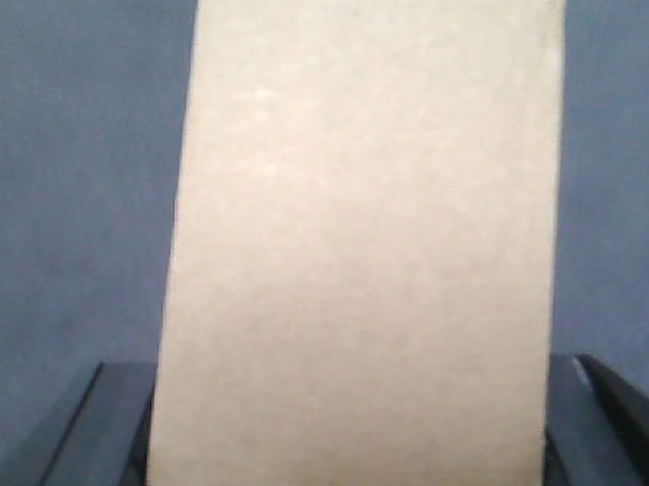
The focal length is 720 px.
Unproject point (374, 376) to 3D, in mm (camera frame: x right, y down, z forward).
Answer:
(6, 16, 86)

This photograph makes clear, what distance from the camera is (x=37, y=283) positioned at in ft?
1.38

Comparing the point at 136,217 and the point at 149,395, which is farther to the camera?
the point at 136,217

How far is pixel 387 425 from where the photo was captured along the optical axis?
8.5 centimetres

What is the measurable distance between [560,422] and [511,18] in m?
0.05

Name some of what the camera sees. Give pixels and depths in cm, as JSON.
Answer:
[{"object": "tan cardboard box", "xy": [364, 218], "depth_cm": 8.7}]

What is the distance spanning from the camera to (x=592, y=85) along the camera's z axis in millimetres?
529

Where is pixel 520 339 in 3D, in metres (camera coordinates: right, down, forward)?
(0.023, 0.011, 0.086)

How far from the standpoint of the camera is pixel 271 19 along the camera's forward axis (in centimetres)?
8.9

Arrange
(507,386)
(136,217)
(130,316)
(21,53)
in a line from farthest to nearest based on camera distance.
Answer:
(21,53) > (136,217) > (130,316) > (507,386)

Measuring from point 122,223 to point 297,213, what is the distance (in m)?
0.38

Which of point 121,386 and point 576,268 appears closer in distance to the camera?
point 121,386

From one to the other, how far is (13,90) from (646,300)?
0.44m

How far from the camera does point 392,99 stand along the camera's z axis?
0.288 feet

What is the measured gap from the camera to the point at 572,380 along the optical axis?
0.314 ft

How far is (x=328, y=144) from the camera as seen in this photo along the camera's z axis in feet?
0.29

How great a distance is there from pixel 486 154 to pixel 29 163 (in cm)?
44.2

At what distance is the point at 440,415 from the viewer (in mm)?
85
